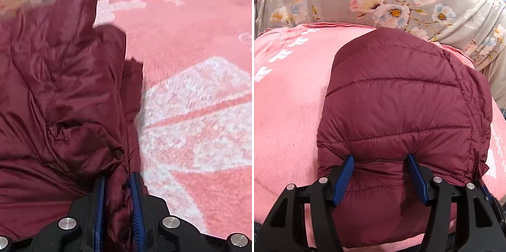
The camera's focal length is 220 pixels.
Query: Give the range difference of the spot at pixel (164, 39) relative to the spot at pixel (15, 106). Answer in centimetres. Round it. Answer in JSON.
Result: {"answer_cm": 22}
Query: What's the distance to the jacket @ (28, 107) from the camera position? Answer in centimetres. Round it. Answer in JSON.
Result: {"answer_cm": 14}
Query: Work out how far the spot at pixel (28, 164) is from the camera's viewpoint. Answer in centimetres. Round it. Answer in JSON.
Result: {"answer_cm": 13}
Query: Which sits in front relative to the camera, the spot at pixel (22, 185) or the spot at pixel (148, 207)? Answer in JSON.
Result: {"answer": "spot at pixel (148, 207)"}
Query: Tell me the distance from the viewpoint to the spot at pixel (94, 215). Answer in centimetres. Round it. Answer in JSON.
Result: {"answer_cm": 9}
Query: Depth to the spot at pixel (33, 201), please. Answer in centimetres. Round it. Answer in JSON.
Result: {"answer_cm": 12}
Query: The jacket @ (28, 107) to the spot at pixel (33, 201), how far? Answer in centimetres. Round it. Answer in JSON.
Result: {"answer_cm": 6}
